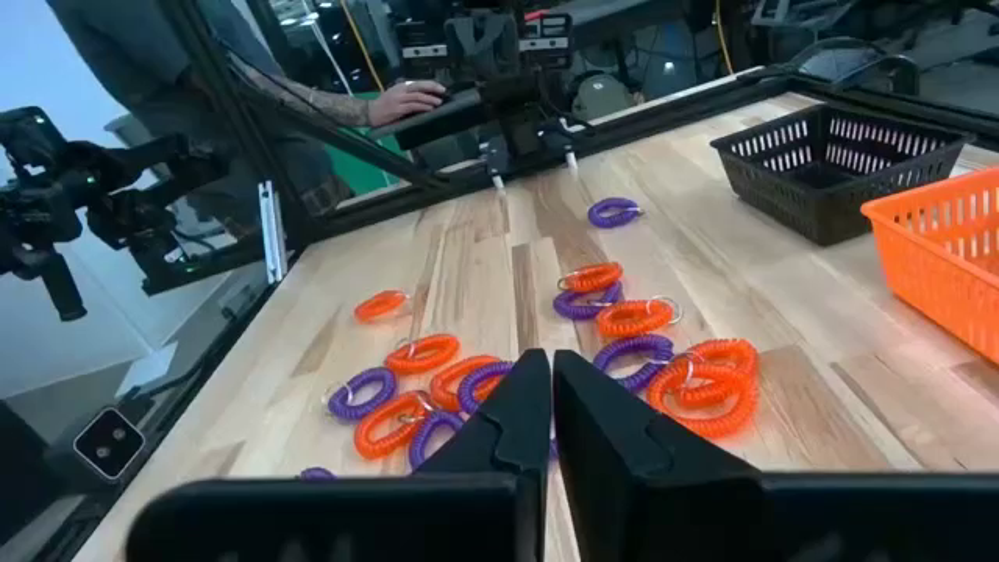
How far are the tips of the gripper jaws from the orange spring keychain located at (x=428, y=352)? [centimeters] about 31 cm
Can you confirm the purple keychain located at (x=622, y=208) lies to the right of the end effector? Reply YES or NO. YES
The purple keychain located at (x=622, y=208): still ahead of the fingertips after they advance 55 cm in the direction they face? Reply YES or NO. NO
Along the approach direction, how far must the gripper still advance to reach the orange basket located at (x=934, y=220)? [centimeters] about 19 cm
If you want to line up with the orange basket located at (x=934, y=220), is it a left or a right move? right
